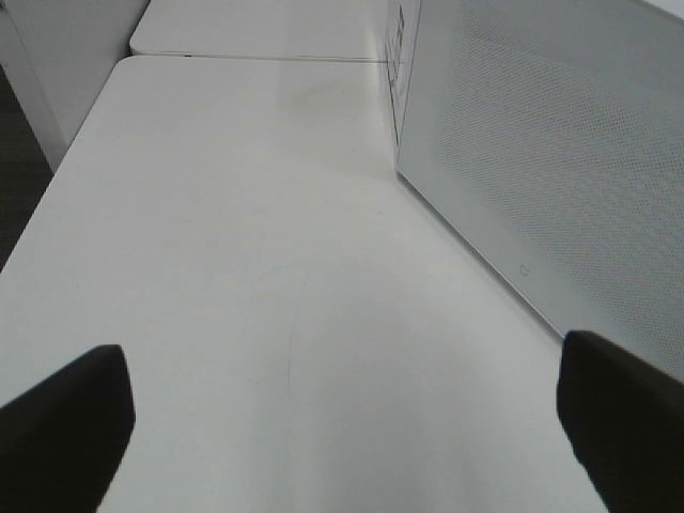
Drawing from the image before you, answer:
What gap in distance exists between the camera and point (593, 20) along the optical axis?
297mm

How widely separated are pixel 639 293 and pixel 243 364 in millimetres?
272

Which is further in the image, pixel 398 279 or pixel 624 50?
pixel 398 279

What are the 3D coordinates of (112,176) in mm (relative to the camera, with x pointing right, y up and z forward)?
(-227, 56, 530)

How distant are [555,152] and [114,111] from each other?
0.48 metres

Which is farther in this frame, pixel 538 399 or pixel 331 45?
pixel 331 45

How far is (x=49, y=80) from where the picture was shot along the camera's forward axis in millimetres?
519

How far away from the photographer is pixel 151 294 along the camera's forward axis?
434 millimetres

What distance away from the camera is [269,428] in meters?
0.36

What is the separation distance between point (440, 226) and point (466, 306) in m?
0.09

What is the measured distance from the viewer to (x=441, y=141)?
1.495 ft

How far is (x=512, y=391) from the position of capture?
1.271 feet

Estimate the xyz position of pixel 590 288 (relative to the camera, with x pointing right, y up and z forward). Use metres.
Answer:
(0.172, -0.038, 0.366)

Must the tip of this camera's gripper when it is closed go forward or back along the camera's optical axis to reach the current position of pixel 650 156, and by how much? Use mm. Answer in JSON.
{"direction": "forward", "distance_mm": 174}

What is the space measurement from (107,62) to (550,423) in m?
0.62

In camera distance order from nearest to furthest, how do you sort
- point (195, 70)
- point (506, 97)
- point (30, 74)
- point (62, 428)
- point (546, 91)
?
point (62, 428) → point (546, 91) → point (506, 97) → point (30, 74) → point (195, 70)

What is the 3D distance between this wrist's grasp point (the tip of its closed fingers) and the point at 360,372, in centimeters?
28.1

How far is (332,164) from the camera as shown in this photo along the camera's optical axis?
55.7 centimetres

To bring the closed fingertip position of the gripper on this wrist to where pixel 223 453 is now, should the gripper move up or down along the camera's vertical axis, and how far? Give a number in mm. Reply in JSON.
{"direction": "down", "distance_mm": 113}

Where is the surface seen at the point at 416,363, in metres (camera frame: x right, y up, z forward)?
(0.058, -0.099, 0.399)

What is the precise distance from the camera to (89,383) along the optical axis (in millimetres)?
102

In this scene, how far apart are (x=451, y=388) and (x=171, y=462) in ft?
0.65

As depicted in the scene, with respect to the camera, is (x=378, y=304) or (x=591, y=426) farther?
(x=378, y=304)

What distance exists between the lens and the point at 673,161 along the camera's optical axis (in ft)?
0.93

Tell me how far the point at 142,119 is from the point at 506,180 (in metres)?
0.41

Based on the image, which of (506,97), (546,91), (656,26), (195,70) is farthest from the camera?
(195,70)

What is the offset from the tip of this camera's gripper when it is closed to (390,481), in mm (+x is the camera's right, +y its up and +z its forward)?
(33, -127, 220)
